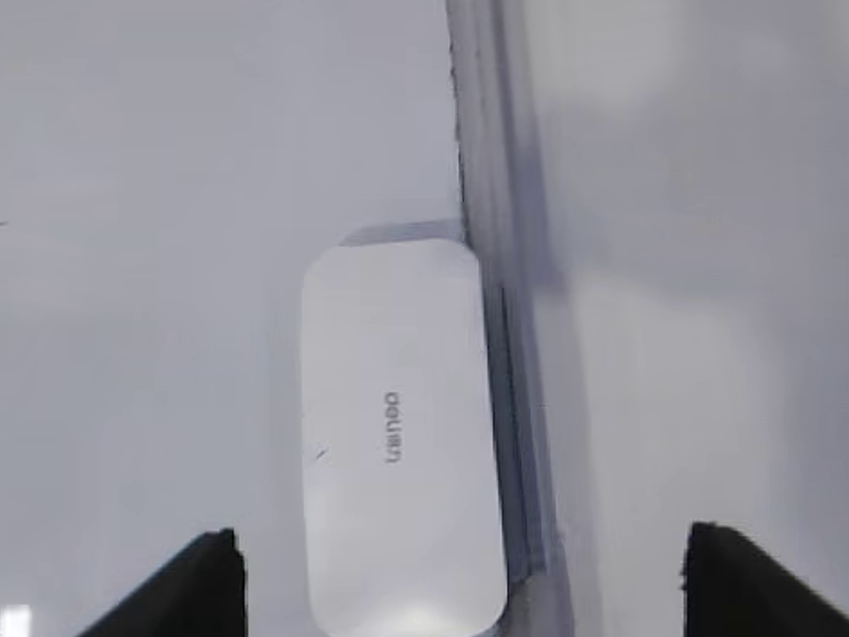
The axial distance from the jaws to the white rounded-rectangle plastic eraser @ x=402, y=441 is 0.146 m.
